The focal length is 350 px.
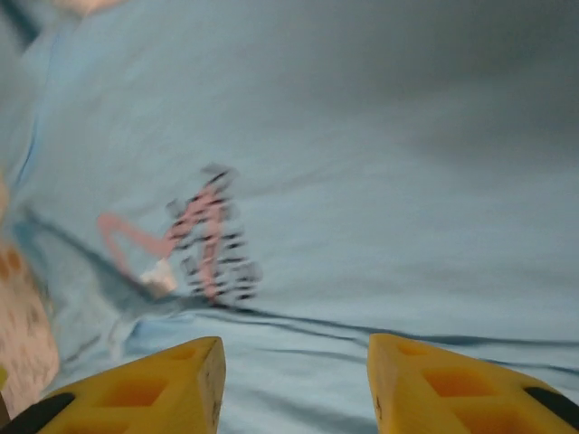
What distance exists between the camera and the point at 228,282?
231 millimetres

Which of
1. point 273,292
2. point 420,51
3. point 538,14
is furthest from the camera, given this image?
point 273,292

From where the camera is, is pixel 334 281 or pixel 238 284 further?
pixel 238 284

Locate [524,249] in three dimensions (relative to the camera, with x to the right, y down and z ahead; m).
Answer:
(0.095, 0.013, 0.142)

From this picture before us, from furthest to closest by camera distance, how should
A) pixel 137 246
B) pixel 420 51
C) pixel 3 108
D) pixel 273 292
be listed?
pixel 3 108 > pixel 137 246 > pixel 273 292 > pixel 420 51

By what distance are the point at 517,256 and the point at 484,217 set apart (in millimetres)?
20

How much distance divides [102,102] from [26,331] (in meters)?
0.329

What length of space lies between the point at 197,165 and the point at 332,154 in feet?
0.300

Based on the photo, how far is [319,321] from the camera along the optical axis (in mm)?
200

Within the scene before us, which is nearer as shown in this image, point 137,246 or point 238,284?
point 238,284

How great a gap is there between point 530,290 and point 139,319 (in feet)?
0.903

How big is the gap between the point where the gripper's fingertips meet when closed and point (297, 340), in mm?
125

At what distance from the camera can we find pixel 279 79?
18.0cm

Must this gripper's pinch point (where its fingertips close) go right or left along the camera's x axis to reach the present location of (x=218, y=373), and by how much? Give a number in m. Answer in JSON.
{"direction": "left", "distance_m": 0.019}

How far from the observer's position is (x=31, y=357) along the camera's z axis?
0.430 metres

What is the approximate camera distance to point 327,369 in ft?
0.675

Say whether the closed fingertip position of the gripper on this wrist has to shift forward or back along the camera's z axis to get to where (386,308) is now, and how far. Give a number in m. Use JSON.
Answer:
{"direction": "forward", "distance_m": 0.085}

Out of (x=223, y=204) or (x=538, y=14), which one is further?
(x=223, y=204)

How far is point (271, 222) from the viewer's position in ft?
0.664

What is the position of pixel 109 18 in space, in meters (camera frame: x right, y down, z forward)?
(-0.120, -0.131, 0.230)

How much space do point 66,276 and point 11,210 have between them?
0.103 metres

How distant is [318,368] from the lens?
20.9cm

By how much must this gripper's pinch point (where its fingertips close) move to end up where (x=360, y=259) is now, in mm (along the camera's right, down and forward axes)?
(34, -14, 87)

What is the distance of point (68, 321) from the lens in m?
0.358

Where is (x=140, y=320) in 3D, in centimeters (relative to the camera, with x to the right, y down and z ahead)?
(-12.6, 8.6, 29.2)

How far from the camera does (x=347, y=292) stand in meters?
0.187

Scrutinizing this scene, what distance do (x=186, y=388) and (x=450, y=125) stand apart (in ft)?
0.450
